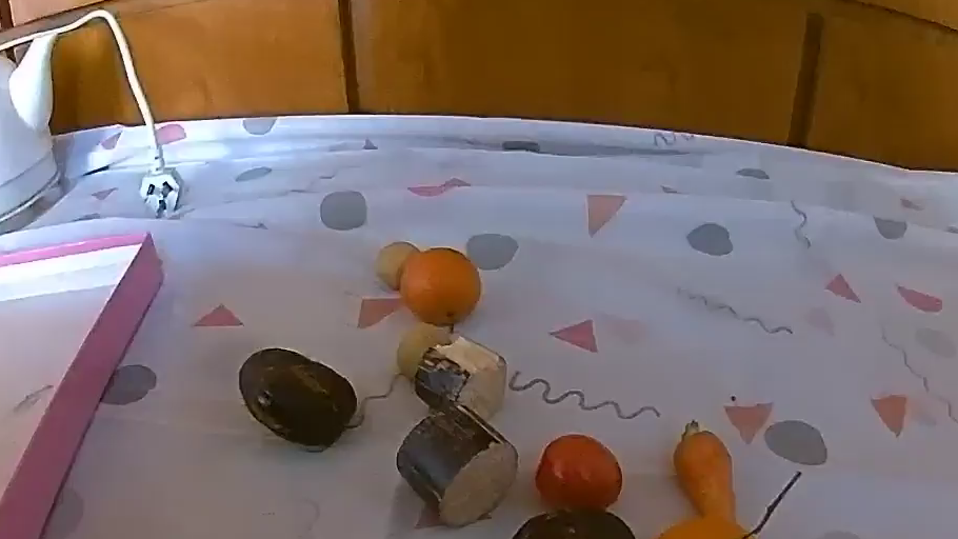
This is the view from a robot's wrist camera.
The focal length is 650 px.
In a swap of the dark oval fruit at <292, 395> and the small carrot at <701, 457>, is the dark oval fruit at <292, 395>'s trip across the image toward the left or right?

right

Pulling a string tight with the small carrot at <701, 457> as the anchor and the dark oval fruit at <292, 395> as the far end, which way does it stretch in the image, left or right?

left

